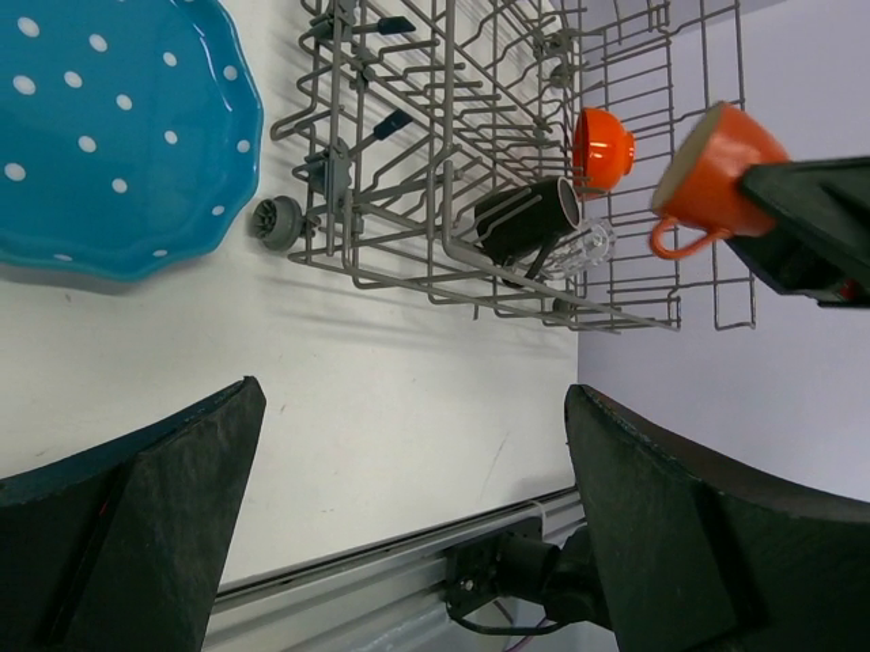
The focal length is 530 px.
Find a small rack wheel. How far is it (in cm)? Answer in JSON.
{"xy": [279, 220], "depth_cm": 33.0}
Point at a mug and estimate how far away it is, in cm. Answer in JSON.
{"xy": [696, 196], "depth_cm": 26.6}
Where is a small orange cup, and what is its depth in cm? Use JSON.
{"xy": [602, 152], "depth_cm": 61.5}
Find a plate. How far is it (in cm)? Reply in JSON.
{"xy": [131, 109], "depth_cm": 28.3}
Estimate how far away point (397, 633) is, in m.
0.461
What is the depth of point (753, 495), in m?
0.072
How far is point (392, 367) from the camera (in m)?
0.468
